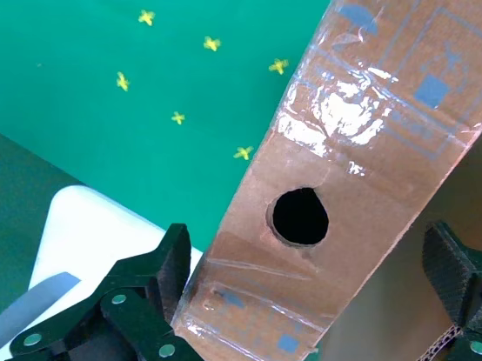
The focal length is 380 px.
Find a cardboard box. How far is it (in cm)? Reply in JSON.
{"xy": [412, 67], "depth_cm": 9.2}
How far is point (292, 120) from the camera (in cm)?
10.1
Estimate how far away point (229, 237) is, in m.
0.118
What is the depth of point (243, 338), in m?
0.132
